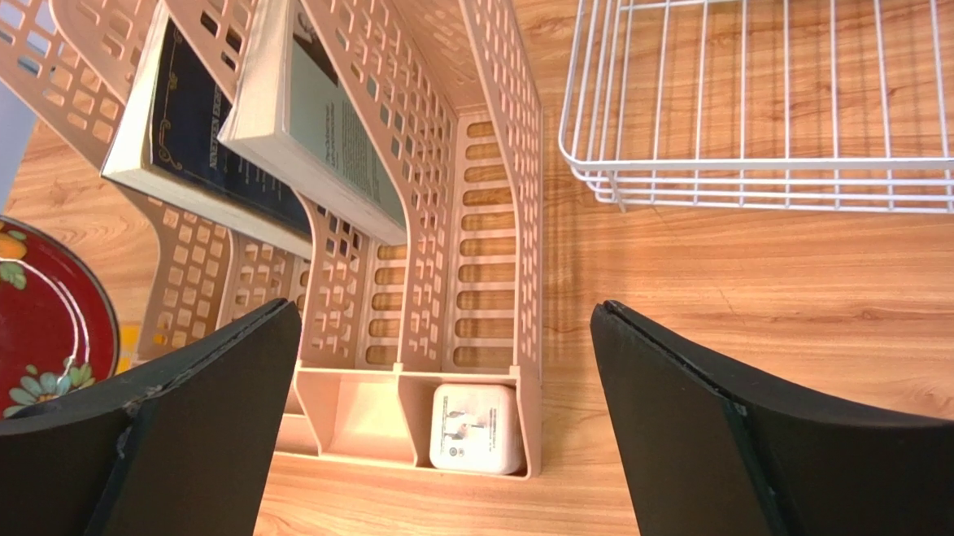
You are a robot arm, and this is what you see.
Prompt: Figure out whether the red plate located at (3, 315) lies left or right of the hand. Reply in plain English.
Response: The red plate located at (3, 315) is positioned to the gripper's left.

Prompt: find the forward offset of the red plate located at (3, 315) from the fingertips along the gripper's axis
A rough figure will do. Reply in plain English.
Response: The forward distance from the fingertips along the tool axis to the red plate located at (3, 315) is 94 mm.

